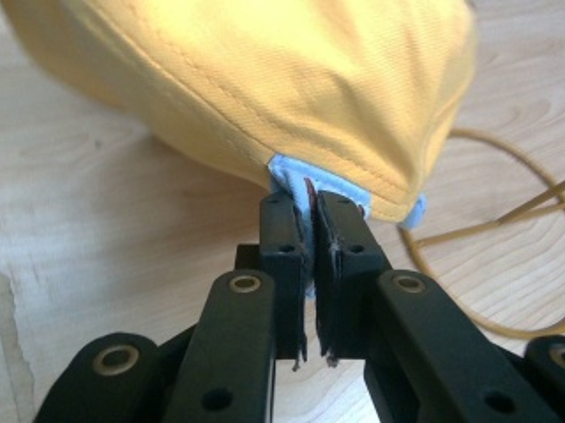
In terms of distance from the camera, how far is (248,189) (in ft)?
0.776

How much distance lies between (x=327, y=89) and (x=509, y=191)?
24.9 centimetres

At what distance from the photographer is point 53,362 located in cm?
17.0

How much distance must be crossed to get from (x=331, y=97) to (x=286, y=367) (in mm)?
143

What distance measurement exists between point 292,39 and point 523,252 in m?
0.244

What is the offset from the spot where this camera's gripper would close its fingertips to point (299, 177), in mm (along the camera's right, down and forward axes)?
(4, -6, 6)

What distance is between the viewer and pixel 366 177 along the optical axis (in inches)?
5.25

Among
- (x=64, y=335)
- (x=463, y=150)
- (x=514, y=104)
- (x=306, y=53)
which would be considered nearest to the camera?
(x=306, y=53)

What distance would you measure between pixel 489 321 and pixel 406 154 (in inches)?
6.46

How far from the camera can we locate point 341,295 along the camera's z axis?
0.265 ft

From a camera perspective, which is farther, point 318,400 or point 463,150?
point 463,150

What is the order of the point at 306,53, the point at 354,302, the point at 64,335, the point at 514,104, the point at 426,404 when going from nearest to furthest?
the point at 426,404, the point at 354,302, the point at 306,53, the point at 64,335, the point at 514,104

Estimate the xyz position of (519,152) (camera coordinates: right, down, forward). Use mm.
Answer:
(195, -49, 321)

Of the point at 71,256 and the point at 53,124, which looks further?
the point at 53,124

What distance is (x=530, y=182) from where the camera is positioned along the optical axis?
31.0cm

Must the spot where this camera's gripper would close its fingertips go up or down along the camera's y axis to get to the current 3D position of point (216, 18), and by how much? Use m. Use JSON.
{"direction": "up", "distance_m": 0.052}

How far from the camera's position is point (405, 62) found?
13.2cm

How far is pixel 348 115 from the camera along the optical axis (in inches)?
4.54

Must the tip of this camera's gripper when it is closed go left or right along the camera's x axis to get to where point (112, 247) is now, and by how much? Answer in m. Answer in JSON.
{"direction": "left", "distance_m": 0.091}

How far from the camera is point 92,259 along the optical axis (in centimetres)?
19.3

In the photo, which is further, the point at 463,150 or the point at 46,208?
the point at 463,150

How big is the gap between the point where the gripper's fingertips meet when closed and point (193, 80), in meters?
0.044

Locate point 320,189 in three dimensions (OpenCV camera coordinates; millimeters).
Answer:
(11, -7, 118)

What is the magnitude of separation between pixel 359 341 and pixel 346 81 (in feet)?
0.265

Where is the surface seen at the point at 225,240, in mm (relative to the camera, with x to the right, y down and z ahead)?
(-33, 17, 218)

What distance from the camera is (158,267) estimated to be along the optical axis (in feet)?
0.660

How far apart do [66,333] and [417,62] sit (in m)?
0.189
